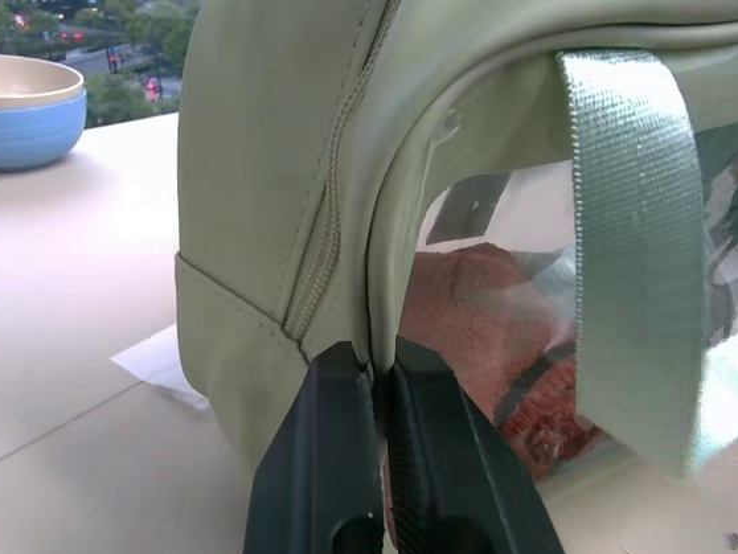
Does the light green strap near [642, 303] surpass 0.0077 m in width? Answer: Yes
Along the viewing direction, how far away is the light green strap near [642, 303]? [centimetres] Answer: 8 cm
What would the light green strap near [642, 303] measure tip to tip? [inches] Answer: 3 in
